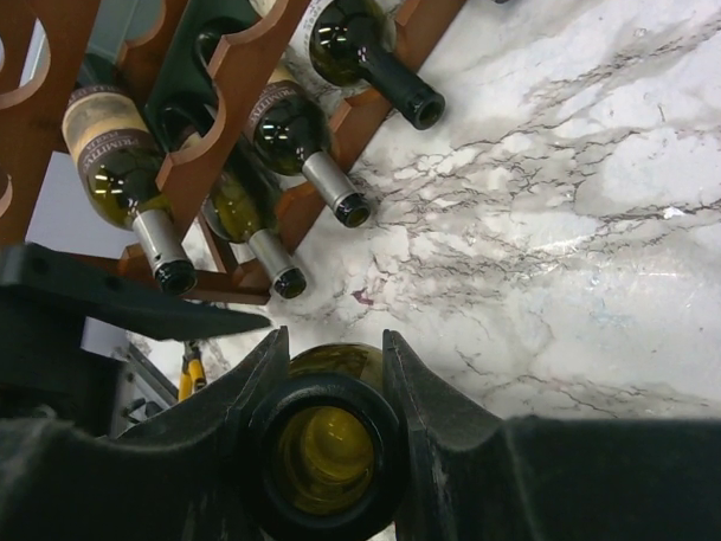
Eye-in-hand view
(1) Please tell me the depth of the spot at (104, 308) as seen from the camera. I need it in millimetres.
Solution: About 218 mm.
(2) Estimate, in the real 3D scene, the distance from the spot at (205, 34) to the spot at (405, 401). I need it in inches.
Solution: About 19.9 in.
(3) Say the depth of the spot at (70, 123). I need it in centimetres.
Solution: About 40.1 cm.
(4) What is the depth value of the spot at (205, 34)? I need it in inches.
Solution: About 19.1 in.
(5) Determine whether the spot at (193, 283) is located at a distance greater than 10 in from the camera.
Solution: Yes.
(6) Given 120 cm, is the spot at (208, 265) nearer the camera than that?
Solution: Yes.
